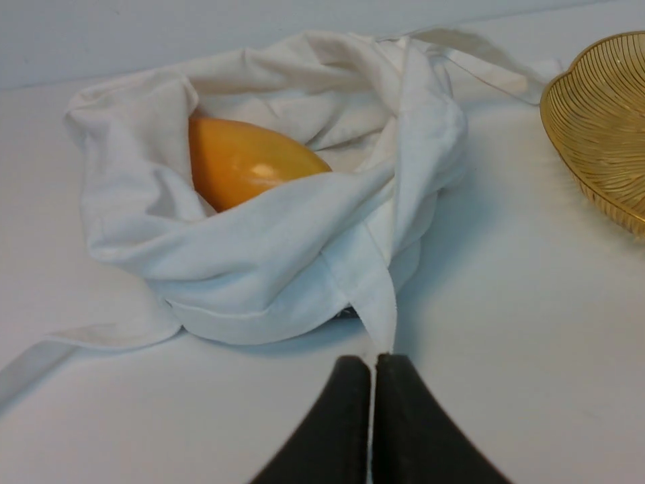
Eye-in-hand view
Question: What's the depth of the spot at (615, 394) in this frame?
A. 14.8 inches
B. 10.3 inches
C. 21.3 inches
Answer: B. 10.3 inches

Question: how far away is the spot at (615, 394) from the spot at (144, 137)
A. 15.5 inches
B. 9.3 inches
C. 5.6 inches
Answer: B. 9.3 inches

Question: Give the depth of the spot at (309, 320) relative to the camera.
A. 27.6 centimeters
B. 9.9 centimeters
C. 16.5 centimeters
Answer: A. 27.6 centimeters

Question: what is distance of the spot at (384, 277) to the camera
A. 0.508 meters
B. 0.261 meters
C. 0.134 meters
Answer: B. 0.261 meters

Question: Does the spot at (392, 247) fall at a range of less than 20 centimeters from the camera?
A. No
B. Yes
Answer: A. No

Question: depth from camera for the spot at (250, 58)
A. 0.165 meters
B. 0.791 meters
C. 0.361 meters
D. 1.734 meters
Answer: C. 0.361 meters

